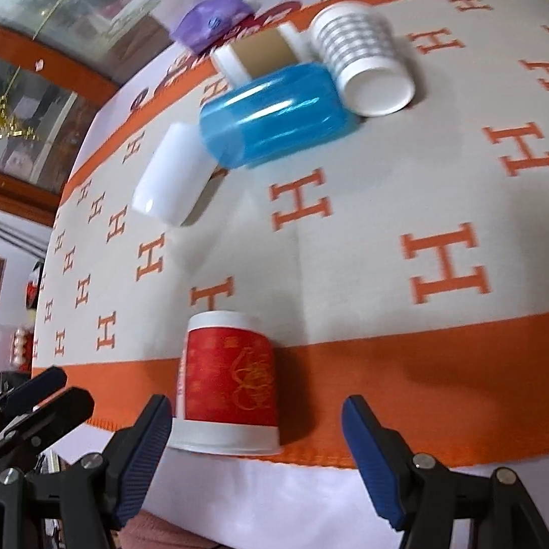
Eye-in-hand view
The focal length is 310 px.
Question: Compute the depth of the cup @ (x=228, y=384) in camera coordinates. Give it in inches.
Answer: around 6.1 in

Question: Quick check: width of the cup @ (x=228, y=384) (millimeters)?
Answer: around 55 mm

